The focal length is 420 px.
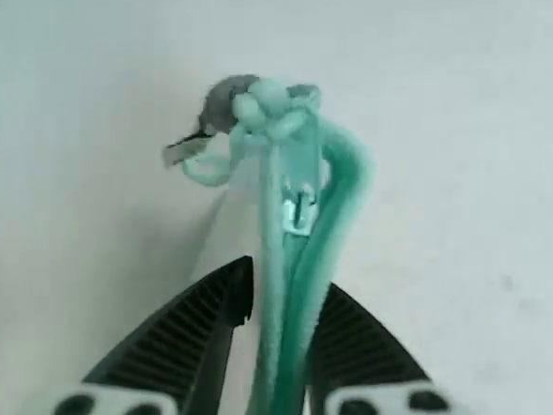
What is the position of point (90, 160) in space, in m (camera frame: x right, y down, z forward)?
(-0.133, -0.034, 0.305)

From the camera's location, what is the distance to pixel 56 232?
301 millimetres

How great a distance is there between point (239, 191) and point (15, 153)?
0.544 ft

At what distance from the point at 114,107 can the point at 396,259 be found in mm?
227

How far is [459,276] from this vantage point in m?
0.285

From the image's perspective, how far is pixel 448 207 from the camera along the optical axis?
0.289m

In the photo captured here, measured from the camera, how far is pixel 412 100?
0.969 feet

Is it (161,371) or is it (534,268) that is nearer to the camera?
(161,371)

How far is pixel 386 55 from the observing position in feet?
0.979

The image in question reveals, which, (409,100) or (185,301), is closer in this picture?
(185,301)

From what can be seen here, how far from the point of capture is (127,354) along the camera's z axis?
0.089 m

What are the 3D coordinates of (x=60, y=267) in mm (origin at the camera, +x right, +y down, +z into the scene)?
(-151, 42, 299)

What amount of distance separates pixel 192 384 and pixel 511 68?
0.306 metres

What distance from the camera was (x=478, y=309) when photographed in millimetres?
283

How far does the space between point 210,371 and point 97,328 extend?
0.230 meters

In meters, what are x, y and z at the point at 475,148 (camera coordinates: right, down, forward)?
(0.137, -0.040, 0.291)

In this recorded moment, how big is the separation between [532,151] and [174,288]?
0.263m

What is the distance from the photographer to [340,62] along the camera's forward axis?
11.80 inches

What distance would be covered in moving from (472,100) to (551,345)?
6.76 inches

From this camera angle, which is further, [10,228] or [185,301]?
[10,228]

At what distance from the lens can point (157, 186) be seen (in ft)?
0.984
